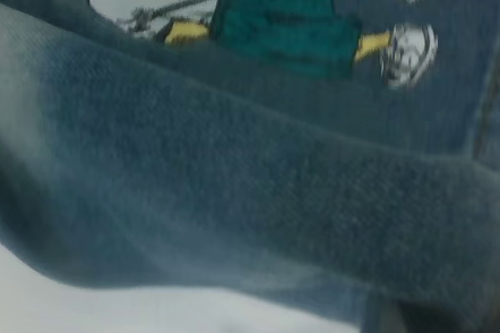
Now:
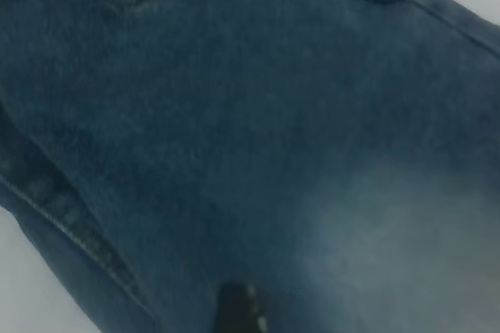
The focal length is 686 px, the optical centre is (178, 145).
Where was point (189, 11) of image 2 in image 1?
out of view
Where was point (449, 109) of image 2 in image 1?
out of view
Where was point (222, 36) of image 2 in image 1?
out of view
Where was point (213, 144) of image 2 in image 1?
out of view
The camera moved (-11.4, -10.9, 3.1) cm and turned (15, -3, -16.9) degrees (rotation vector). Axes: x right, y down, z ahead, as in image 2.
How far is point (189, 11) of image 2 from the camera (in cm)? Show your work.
In image 1: out of view, so can't triangulate
Depth ≈ 36.0 cm
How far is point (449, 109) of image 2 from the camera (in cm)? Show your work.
In image 1: out of view, so can't triangulate
Depth ≈ 32.4 cm
